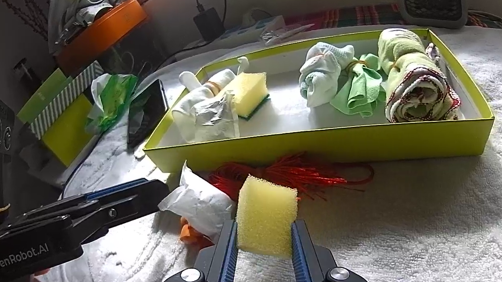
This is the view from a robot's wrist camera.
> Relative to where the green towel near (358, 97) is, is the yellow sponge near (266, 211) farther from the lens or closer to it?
closer
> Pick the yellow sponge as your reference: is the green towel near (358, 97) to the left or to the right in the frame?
right
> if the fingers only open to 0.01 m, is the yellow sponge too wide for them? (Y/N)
Y
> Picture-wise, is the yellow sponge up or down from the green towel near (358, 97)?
down
